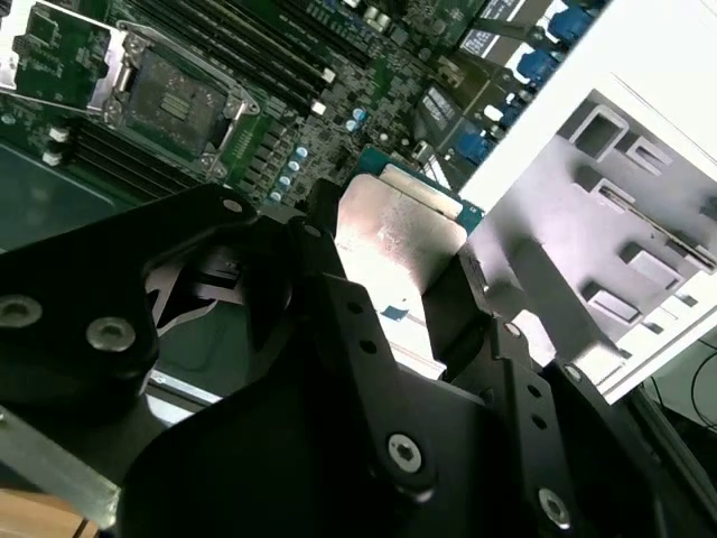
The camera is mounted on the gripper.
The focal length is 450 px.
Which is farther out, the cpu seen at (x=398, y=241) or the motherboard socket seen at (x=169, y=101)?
the motherboard socket
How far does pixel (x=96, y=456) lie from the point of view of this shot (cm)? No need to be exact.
6 cm
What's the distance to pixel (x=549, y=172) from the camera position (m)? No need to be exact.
0.35 m
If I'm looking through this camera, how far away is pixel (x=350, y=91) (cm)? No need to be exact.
31 cm
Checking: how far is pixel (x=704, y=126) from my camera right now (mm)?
335 mm
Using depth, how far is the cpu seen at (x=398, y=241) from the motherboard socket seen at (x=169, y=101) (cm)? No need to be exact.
24 cm
